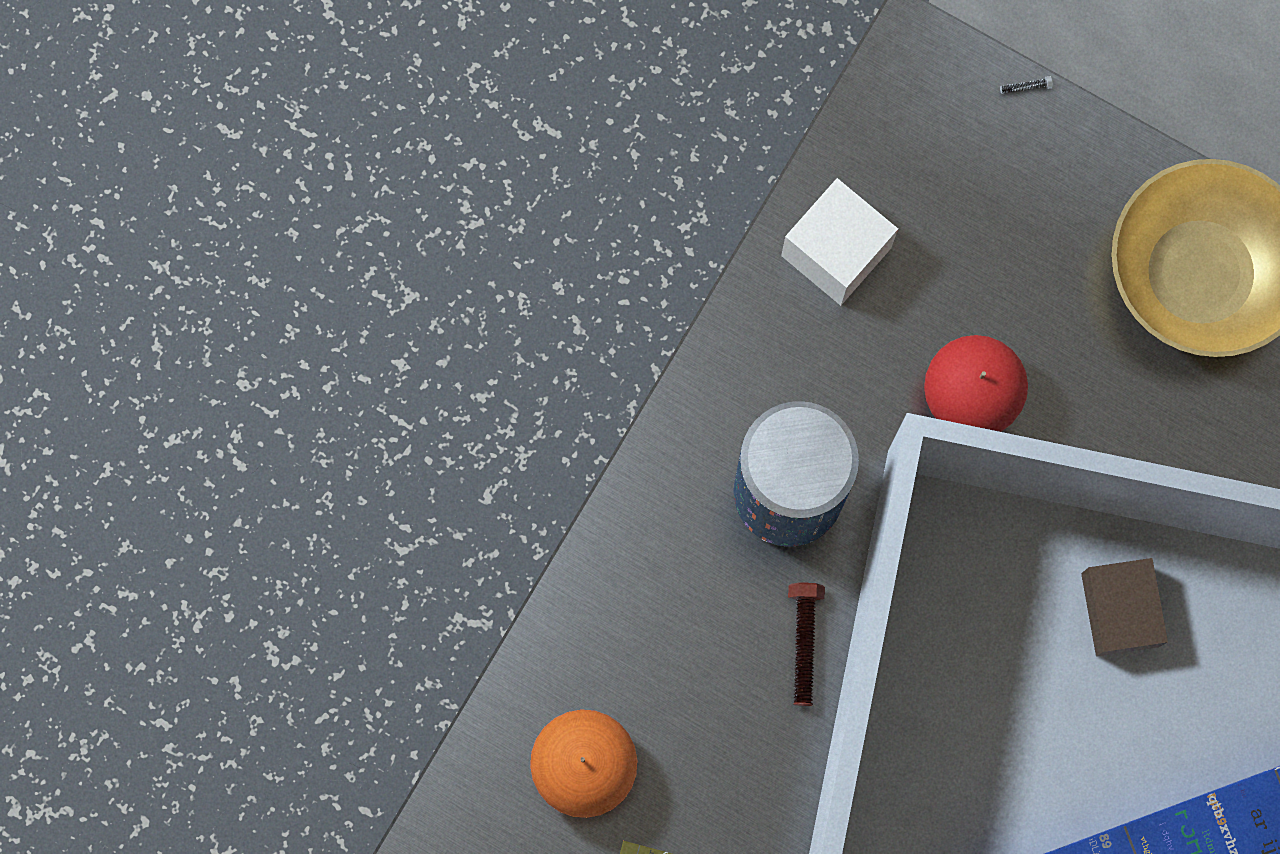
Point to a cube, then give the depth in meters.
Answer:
[839, 241], 1.649 meters

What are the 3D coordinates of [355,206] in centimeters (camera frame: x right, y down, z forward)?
(-24.5, -19.0, 240.3)

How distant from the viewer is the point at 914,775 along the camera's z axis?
1.635 meters

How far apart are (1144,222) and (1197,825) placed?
36.2 cm

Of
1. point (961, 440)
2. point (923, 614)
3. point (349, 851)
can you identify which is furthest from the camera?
point (349, 851)

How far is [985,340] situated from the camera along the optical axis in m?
1.639

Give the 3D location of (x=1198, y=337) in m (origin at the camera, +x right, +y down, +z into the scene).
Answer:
(0.335, -0.054, 1.672)

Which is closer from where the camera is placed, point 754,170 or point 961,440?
point 961,440

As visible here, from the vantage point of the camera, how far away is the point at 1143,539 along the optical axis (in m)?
1.661

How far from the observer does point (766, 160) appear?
2.411m

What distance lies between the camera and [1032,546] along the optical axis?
166.0cm

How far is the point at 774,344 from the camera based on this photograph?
5.531 ft

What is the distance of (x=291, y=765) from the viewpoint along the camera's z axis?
2.316 m

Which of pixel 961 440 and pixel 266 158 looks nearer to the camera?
pixel 961 440

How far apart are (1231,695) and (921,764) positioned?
0.617ft

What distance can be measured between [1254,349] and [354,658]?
945mm

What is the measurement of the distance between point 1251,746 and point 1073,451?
0.747 ft

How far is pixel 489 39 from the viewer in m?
2.431
